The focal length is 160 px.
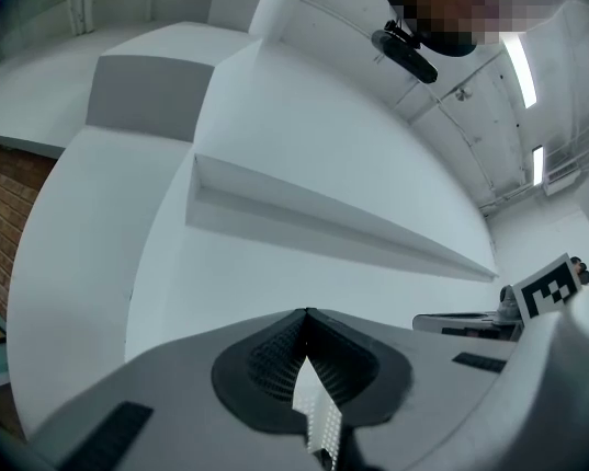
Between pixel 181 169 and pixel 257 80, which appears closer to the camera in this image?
pixel 181 169

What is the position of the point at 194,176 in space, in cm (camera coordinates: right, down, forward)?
(-29.5, -17.0, 43.3)

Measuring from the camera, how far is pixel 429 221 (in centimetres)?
78.2

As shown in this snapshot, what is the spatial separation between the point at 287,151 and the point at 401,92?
68.54 inches

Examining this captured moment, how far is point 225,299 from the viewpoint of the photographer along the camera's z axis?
44.3cm

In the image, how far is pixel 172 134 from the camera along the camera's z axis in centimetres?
32.4

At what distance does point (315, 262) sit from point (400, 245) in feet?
1.937

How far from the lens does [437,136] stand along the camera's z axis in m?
1.467

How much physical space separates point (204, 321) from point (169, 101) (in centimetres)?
57.7

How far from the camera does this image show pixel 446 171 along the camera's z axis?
1532mm

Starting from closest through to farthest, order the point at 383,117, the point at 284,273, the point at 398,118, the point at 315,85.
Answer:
the point at 284,273 → the point at 315,85 → the point at 383,117 → the point at 398,118

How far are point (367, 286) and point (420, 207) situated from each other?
0.556 metres

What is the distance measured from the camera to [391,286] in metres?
0.719

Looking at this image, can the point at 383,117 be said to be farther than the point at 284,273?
Yes

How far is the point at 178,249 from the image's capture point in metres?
0.427

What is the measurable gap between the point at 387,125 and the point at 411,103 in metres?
0.784

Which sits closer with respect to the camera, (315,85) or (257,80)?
(257,80)

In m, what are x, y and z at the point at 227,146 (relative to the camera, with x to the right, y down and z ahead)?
(-0.189, -0.248, 0.413)

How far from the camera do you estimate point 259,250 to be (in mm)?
530

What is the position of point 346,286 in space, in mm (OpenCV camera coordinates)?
(200, 201, 616)

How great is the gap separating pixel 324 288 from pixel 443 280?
3.686 ft

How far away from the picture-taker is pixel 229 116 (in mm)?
446

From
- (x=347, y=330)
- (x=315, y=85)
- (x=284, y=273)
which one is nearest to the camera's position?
(x=347, y=330)
